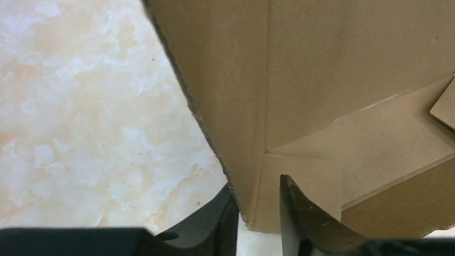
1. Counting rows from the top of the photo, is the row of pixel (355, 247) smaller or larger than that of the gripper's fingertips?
larger
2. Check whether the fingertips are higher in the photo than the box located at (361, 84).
no
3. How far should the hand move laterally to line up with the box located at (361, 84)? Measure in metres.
right: 0.064 m
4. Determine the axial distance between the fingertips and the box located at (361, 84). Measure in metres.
0.066 m
